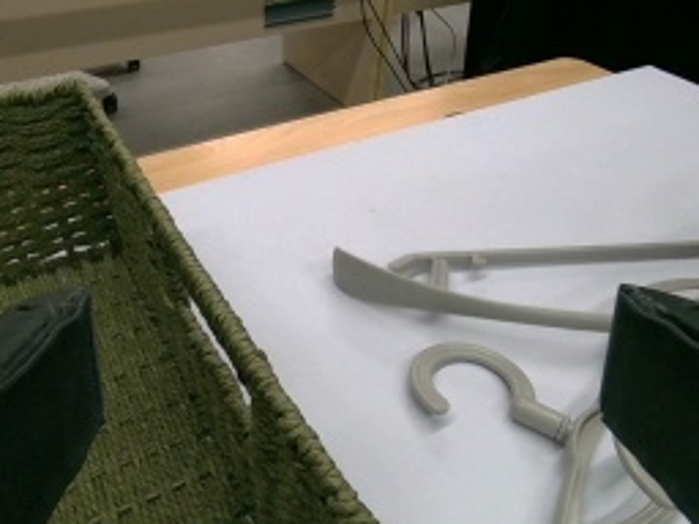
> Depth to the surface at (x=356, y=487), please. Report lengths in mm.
272 mm.
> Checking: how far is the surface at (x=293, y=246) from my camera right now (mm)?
404 mm.
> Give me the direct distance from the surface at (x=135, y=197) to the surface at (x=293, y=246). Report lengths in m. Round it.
0.17 m.
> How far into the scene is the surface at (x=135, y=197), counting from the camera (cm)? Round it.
24 cm.
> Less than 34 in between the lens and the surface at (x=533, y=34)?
No.
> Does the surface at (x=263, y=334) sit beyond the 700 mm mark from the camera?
No.
